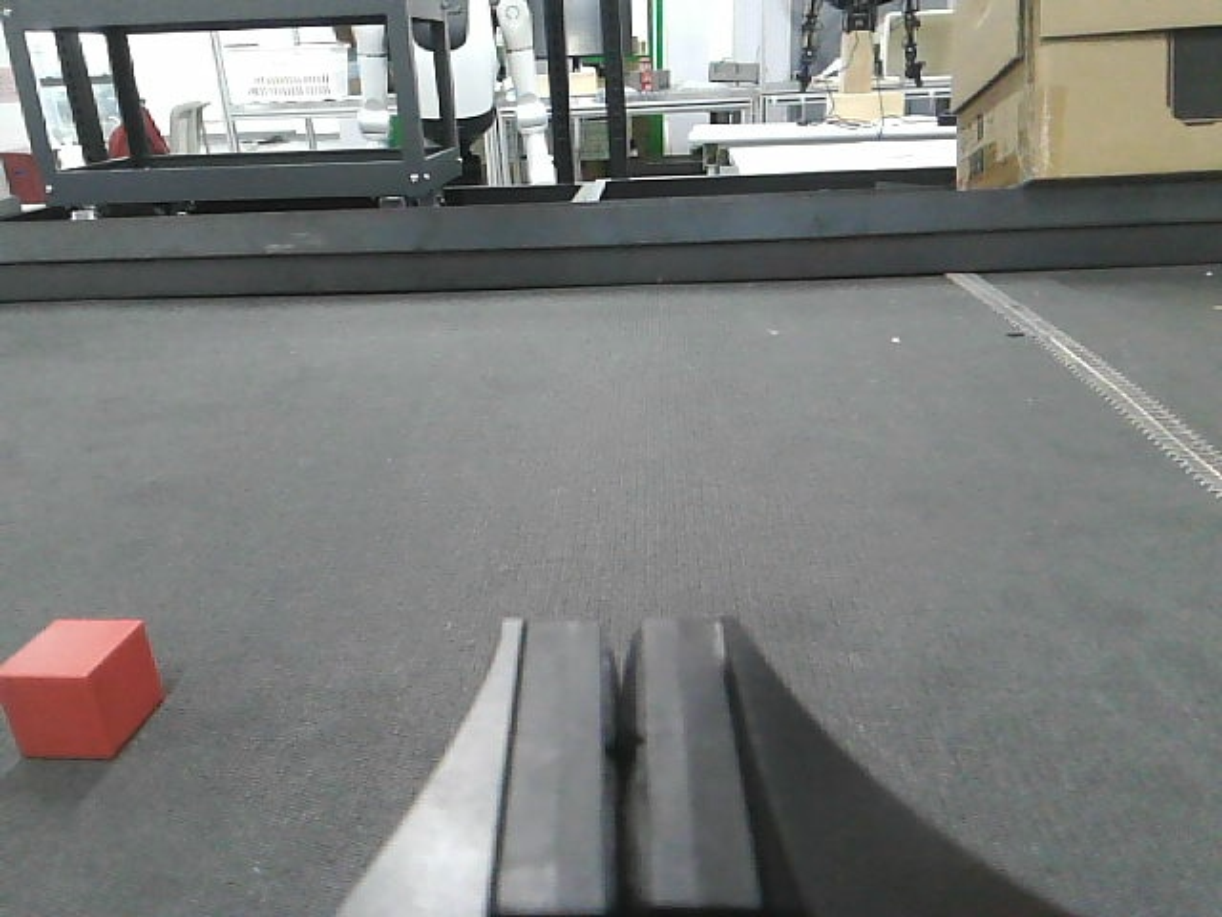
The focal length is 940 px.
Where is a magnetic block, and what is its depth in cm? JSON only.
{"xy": [83, 686], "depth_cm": 32.0}
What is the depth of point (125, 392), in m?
0.70
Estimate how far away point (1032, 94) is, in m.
0.85
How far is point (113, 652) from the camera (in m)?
0.33
